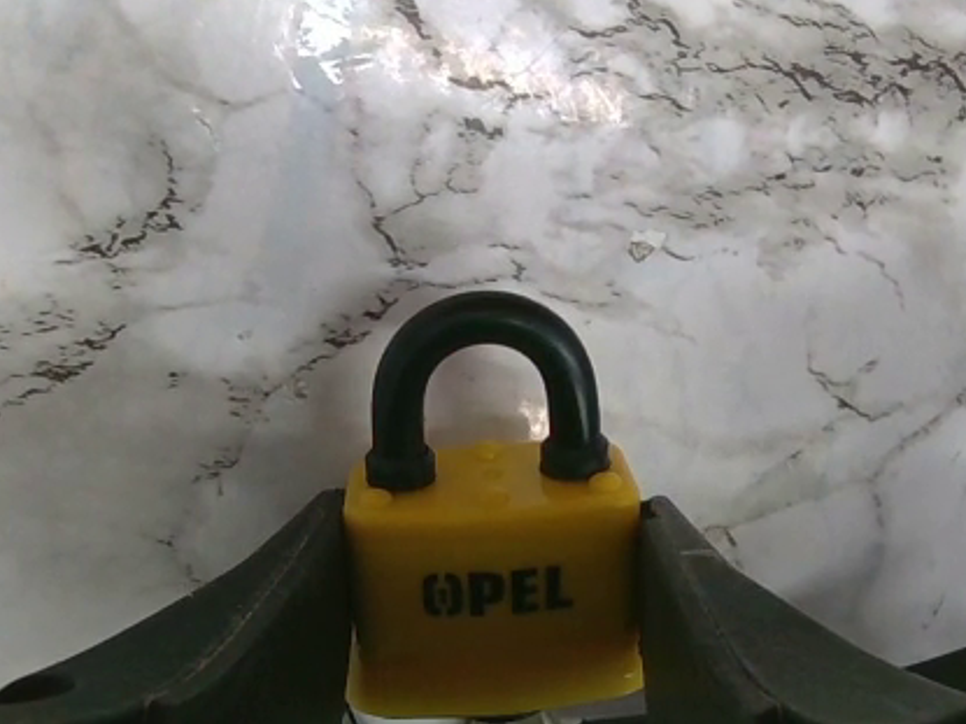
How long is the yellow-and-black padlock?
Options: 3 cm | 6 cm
6 cm
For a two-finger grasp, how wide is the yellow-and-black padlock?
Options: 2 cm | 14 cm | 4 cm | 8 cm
4 cm
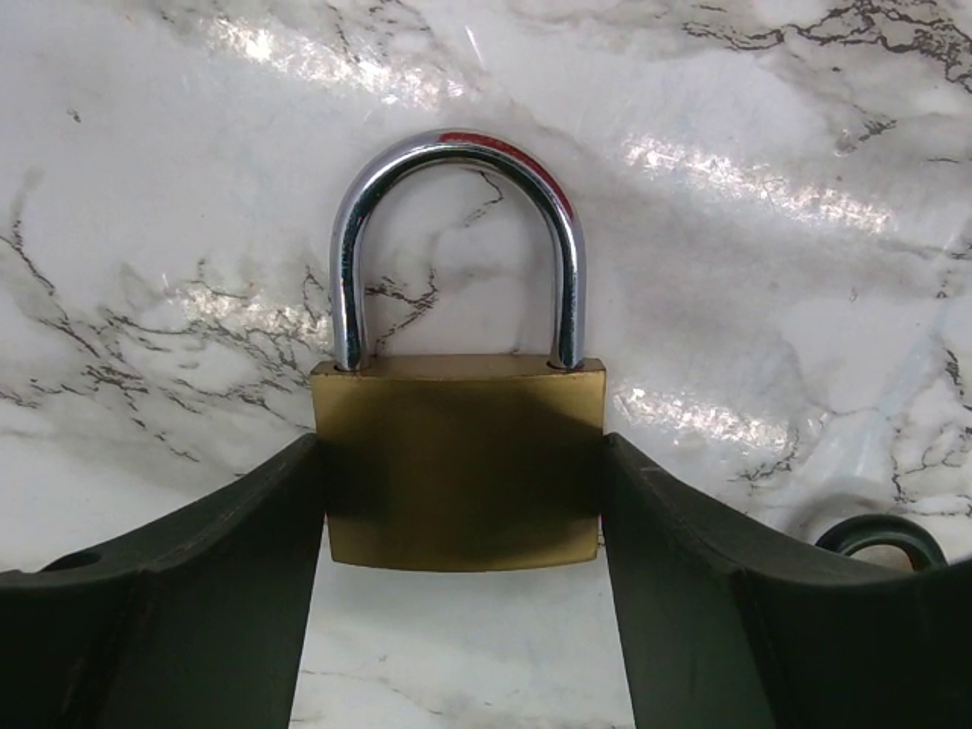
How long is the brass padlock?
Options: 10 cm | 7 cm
10 cm
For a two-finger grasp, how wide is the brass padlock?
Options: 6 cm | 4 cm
6 cm
